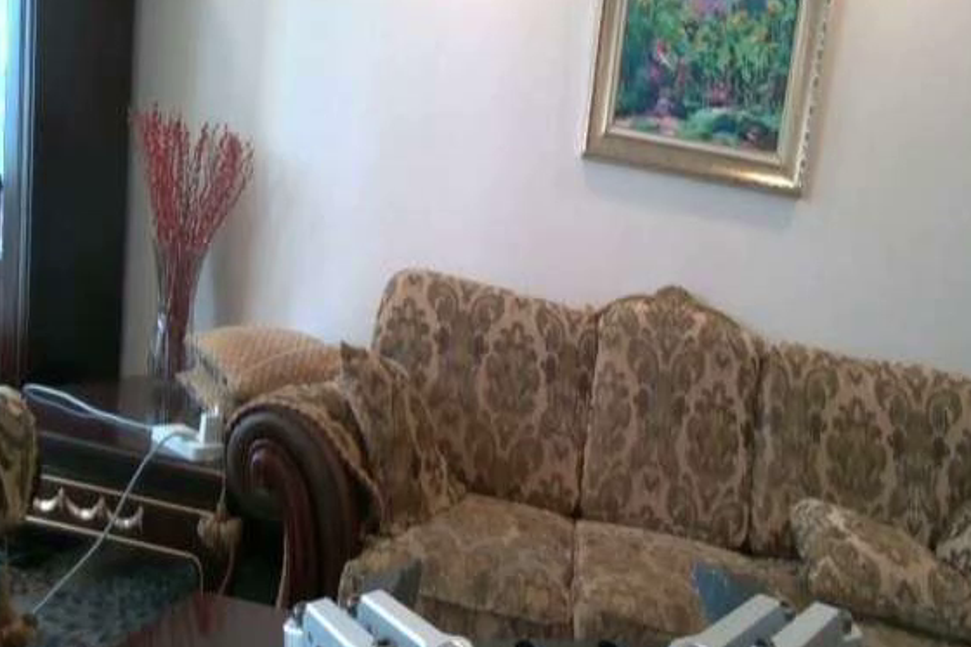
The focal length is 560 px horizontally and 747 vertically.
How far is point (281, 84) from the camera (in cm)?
212.0
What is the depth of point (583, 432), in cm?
178.8
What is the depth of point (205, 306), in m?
2.190
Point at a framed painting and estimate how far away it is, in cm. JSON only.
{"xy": [710, 56], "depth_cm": 198.0}
